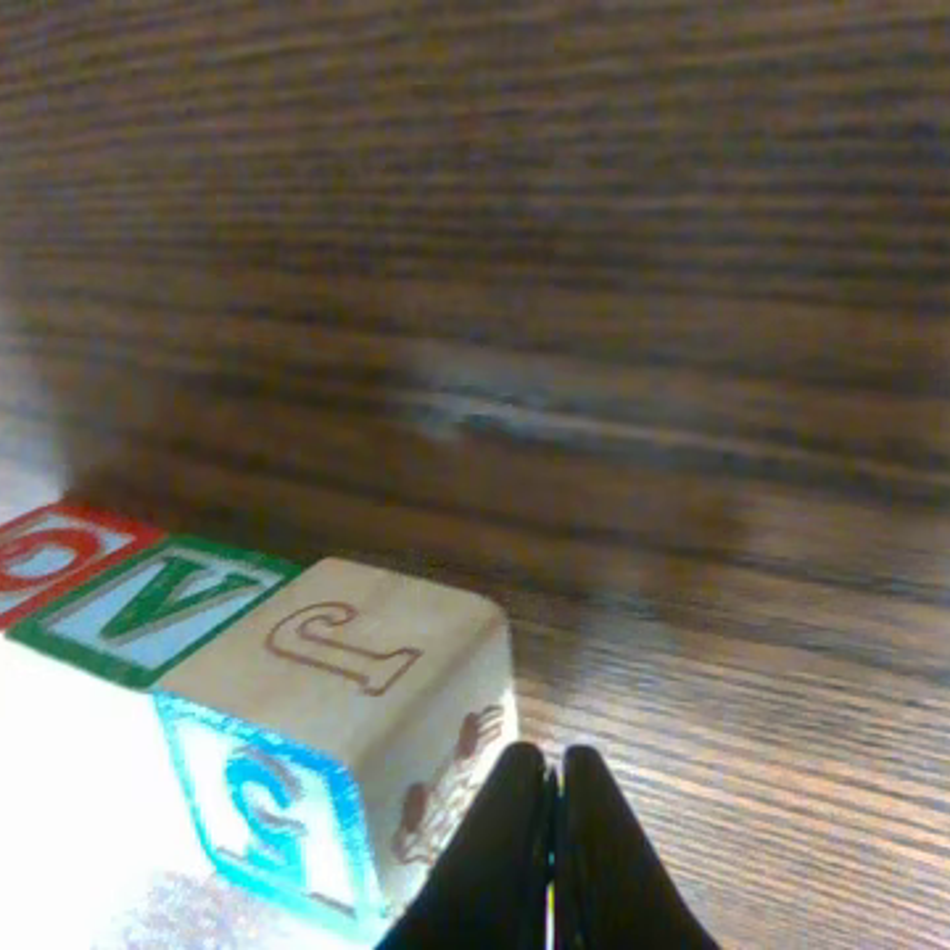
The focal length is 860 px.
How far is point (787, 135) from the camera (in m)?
0.070
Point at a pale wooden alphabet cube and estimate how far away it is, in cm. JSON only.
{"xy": [339, 721], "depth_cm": 9.0}
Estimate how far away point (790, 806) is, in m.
0.099
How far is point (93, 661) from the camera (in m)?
0.104
